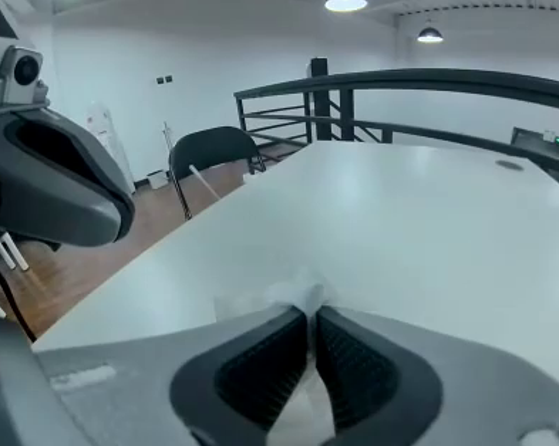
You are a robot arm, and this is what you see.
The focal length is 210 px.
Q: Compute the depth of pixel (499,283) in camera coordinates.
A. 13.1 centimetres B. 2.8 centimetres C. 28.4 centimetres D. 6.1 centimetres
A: A.
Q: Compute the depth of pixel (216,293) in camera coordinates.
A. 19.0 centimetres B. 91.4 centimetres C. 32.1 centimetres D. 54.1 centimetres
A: A.
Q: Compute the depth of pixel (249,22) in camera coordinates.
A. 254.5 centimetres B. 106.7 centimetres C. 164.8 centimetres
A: A.
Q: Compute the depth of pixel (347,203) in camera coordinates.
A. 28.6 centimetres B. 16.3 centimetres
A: A.
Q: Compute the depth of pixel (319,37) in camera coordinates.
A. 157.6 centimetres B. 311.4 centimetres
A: B.
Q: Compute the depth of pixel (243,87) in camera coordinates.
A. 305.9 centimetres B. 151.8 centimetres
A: A.
